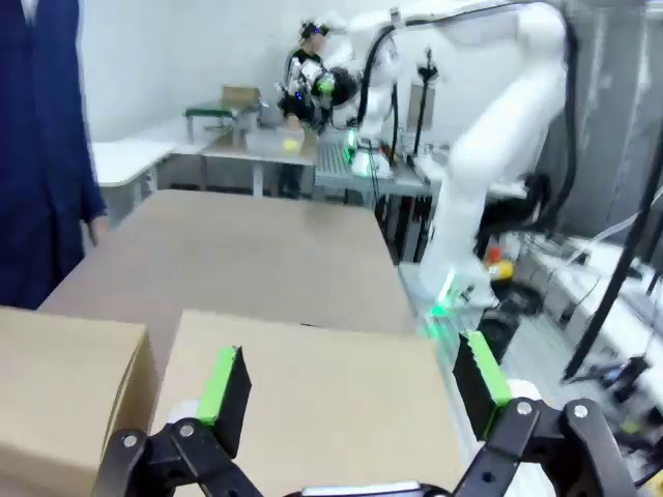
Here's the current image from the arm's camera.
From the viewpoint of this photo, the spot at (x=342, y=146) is 250.1 cm away.
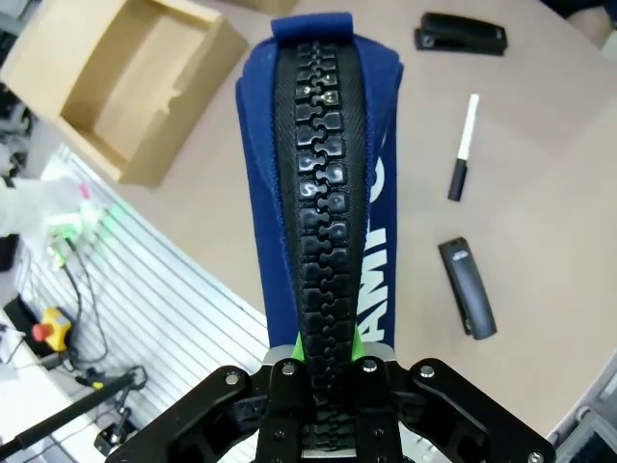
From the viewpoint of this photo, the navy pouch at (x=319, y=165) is 9.0 cm away.
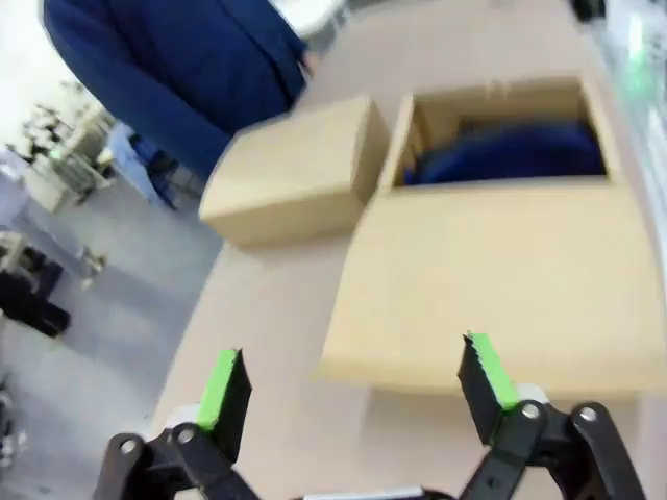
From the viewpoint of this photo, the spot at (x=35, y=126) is 266.4 cm away.
